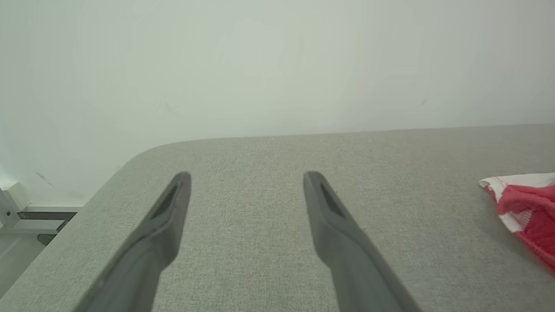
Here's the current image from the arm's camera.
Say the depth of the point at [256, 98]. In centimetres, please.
67.1
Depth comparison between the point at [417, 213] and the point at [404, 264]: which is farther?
point at [417, 213]
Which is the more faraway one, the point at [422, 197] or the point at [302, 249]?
point at [422, 197]
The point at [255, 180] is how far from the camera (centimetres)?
38.2
